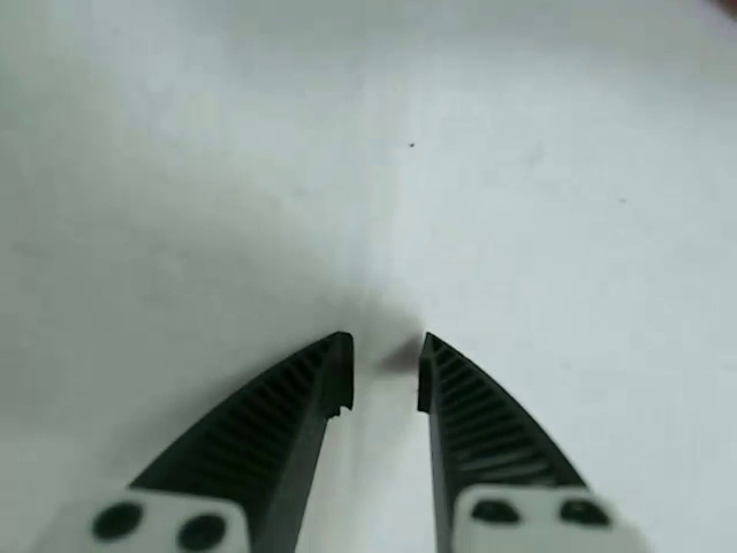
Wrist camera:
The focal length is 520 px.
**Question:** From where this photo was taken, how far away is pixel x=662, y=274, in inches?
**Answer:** In camera coordinates, pixel x=662, y=274 has a depth of 5.3 inches.

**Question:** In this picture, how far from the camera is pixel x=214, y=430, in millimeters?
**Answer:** The estimated depth of pixel x=214, y=430 from the camera is 93 millimeters.

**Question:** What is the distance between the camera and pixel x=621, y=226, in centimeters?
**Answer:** The camera sees pixel x=621, y=226 at a depth of 13.0 centimeters.

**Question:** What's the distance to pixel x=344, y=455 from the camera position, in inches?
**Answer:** Relative to the camera, pixel x=344, y=455 sits at a depth of 4.9 inches.

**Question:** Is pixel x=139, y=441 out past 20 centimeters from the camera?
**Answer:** Nope.

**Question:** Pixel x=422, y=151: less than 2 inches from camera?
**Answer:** Nope.

